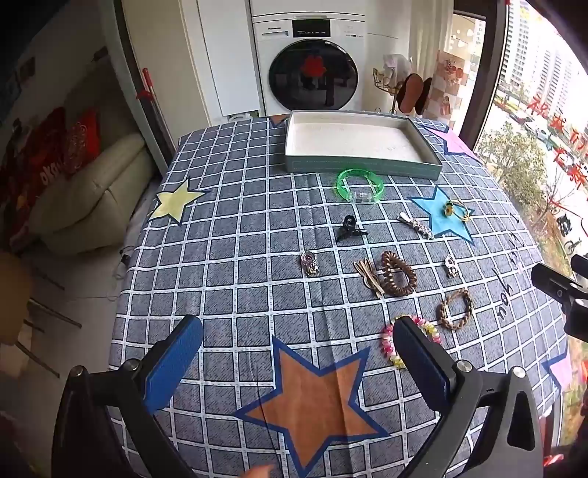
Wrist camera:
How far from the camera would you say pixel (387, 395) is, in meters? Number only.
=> 0.189
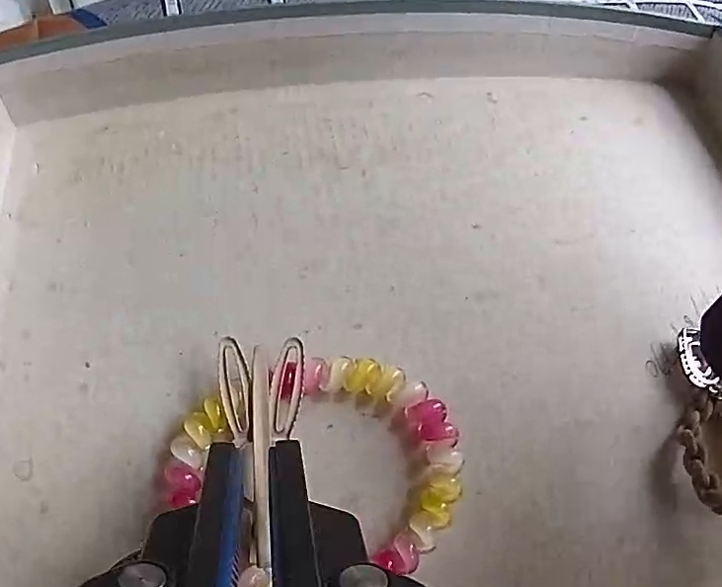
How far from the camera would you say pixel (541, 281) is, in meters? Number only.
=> 0.179
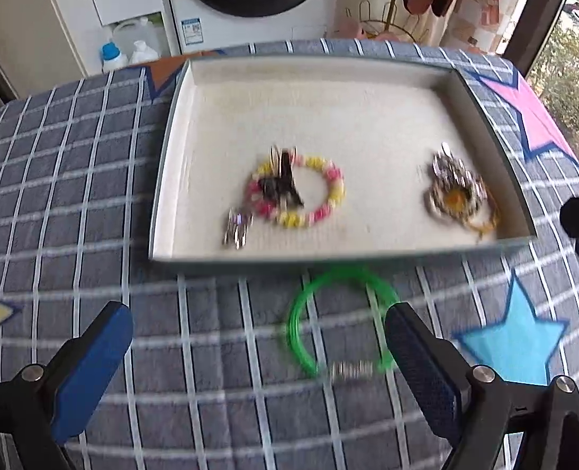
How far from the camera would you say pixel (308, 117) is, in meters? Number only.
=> 0.288
